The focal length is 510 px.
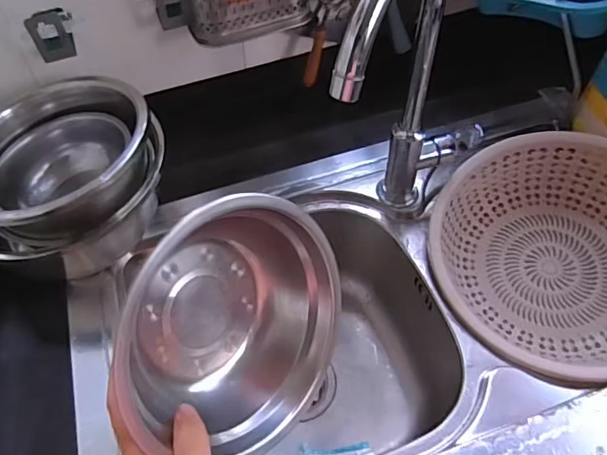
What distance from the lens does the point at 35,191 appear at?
61.0 cm

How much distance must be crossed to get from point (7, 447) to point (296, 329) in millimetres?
358

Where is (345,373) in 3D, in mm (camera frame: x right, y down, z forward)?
(58, 210, 771)

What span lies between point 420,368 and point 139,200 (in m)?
0.42

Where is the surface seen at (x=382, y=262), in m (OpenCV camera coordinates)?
(0.106, 0.046, 0.720)

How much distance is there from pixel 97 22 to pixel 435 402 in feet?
2.14

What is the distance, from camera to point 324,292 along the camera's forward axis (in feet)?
1.38

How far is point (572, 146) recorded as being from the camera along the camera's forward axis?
2.234 ft

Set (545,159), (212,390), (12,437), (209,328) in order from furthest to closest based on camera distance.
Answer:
(545,159)
(12,437)
(209,328)
(212,390)

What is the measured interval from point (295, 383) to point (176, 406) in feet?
0.31

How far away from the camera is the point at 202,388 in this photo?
367 mm

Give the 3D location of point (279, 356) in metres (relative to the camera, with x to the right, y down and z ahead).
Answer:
(-0.021, 0.102, 0.419)

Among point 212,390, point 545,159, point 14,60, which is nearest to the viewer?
point 212,390

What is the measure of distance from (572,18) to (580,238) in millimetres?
288

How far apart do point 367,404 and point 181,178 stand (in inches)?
16.67

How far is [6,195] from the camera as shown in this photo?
1.940 ft

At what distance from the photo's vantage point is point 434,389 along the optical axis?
0.68 meters

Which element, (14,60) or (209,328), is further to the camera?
(14,60)

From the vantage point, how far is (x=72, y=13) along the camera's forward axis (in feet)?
2.00

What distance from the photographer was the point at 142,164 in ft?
1.97

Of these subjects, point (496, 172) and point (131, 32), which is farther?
point (496, 172)

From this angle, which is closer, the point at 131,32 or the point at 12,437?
the point at 12,437

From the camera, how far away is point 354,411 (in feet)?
2.44
